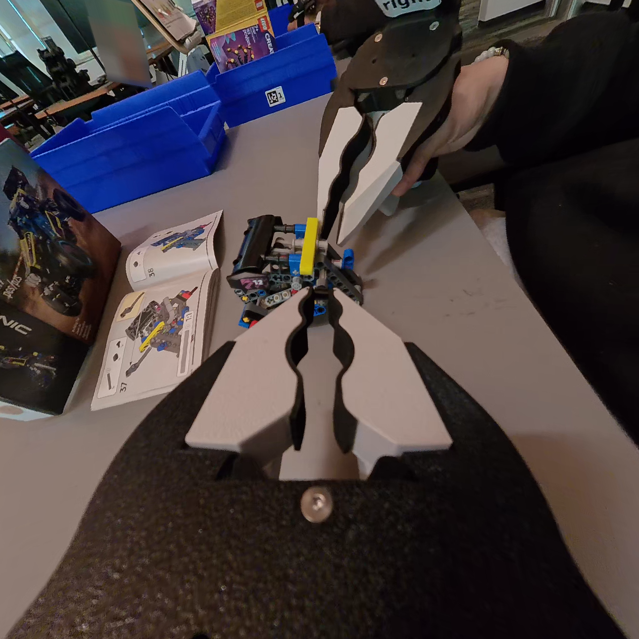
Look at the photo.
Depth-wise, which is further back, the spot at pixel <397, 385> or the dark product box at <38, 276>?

The dark product box at <38, 276>, by depth.

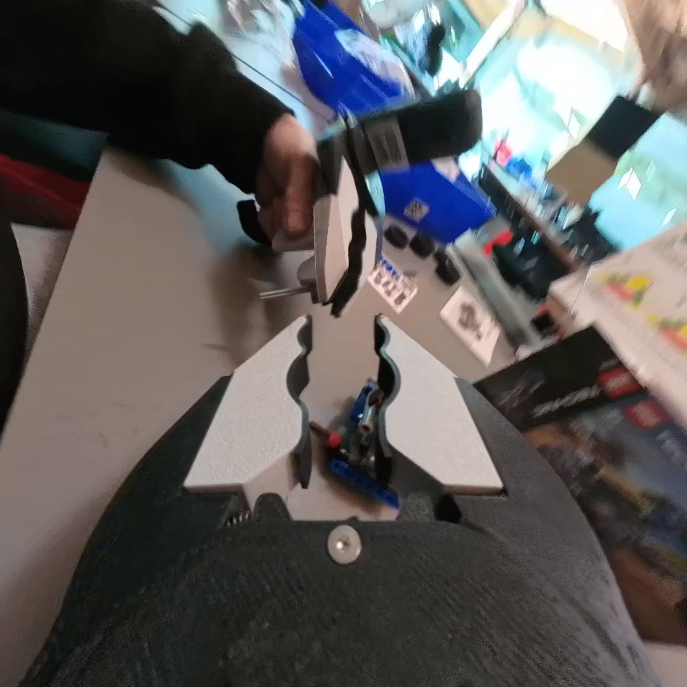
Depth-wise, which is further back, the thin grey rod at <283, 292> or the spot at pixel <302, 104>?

The spot at pixel <302, 104>, by depth.

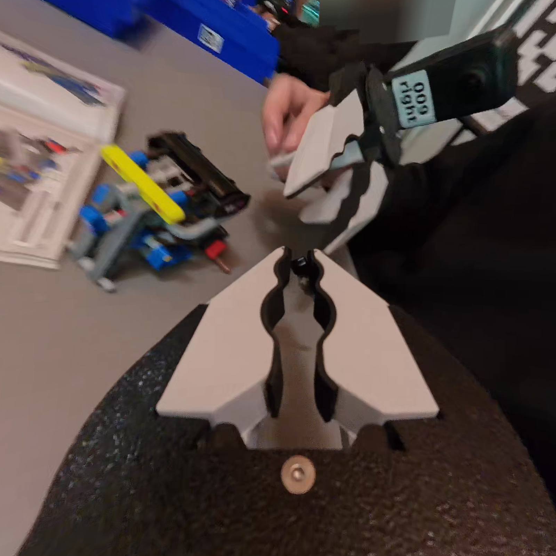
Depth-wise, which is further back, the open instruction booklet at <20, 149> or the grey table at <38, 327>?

The open instruction booklet, by depth.

